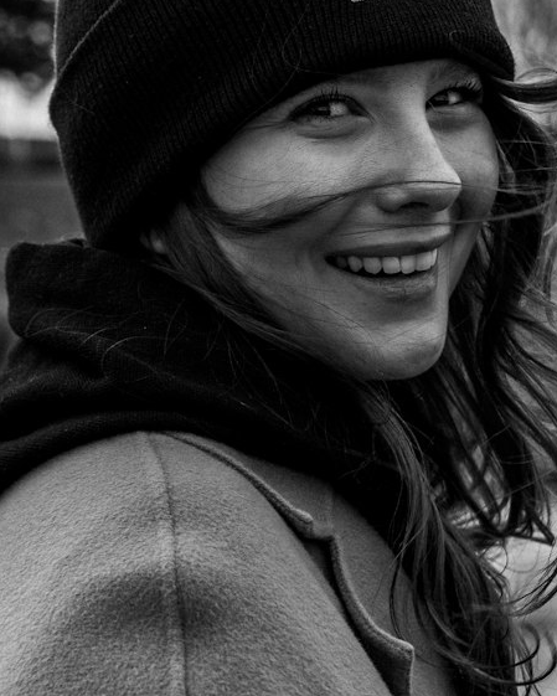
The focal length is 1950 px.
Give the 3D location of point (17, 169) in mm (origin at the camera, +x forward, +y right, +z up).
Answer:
(41563, -5496, 3772)

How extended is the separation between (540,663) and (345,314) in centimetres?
521

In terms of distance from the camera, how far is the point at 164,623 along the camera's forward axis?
4.27 feet

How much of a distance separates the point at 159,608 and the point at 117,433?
180 millimetres

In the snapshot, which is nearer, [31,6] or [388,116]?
[388,116]

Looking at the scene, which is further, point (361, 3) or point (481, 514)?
point (481, 514)

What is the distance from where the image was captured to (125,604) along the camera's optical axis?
4.28ft

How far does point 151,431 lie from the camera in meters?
1.45

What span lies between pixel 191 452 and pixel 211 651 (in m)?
0.18

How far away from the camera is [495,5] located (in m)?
2.00

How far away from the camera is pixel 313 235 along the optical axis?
5.34 ft

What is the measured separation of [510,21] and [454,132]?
0.68 m

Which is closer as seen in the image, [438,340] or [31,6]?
[438,340]

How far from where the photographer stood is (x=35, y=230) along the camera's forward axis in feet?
103

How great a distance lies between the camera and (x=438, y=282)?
173 centimetres

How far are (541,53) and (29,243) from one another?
949 millimetres

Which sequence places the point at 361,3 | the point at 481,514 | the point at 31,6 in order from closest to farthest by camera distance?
the point at 361,3, the point at 481,514, the point at 31,6

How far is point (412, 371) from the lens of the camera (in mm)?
1687

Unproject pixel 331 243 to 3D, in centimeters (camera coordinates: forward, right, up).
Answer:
(164, 4, 9)

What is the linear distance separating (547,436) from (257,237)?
20.1 inches

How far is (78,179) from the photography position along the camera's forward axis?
1726mm

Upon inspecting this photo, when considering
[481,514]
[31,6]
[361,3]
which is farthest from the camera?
[31,6]

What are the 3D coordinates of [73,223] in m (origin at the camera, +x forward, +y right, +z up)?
(28.79, -3.00, 1.82)
